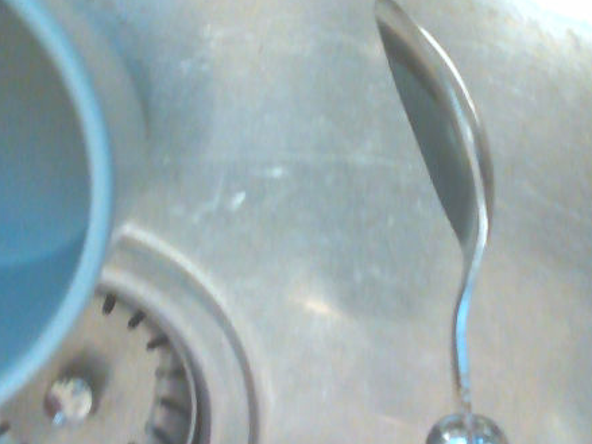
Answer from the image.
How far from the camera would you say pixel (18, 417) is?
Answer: The range from the camera to pixel (18, 417) is 259 millimeters.
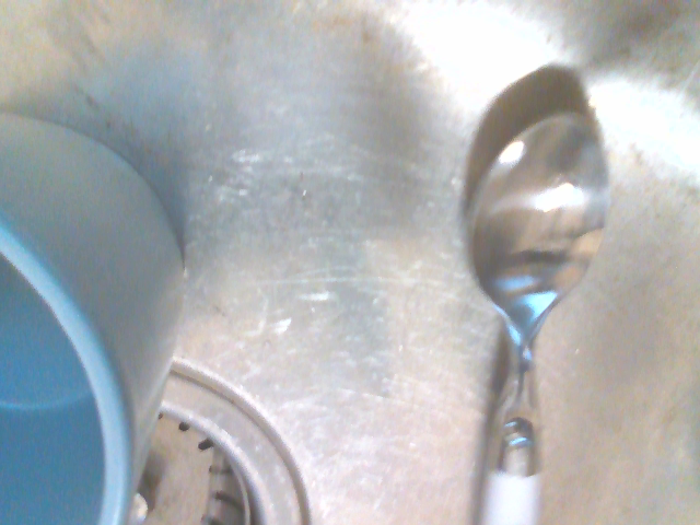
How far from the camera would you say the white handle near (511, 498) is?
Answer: The range from the camera to the white handle near (511, 498) is 194 millimeters.
